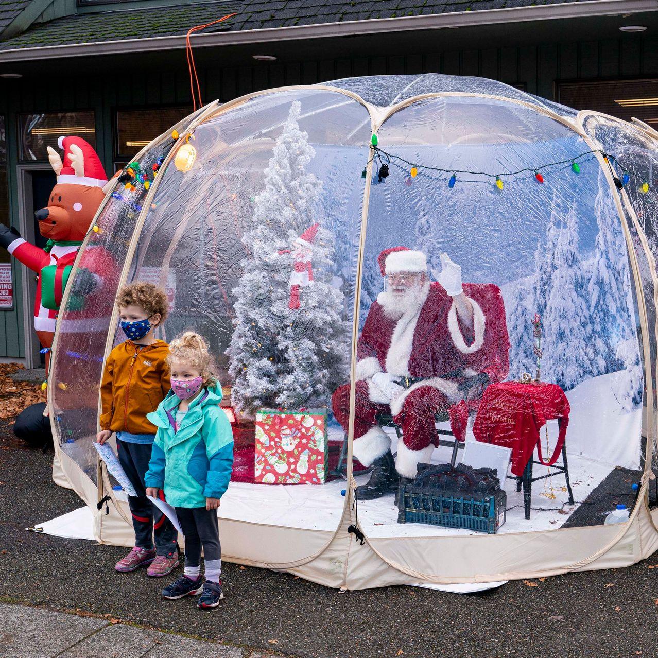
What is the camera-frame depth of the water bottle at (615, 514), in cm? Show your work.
Opposite edges: (605, 517), (629, 517)
Physical size across the line of sight ≈ 12.0 cm
Apparent size = 629 − 605 = 24 px
Focal length ≈ 780 px
Distance from the camera = focal length × physical size / apparent size = 780 × 12.0 / 24 = 390.0 cm
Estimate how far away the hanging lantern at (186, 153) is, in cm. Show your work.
Opposite edges: (193, 134), (179, 170)
Physical size across the line of sight ≈ 22.4 cm
Apparent size = √((193 − 179)² + (170 − 134)²) = 39 px
Distance from the camera = focal length × physical size / apparent size = 780 × 22.4 / 39 = 448.0 cm
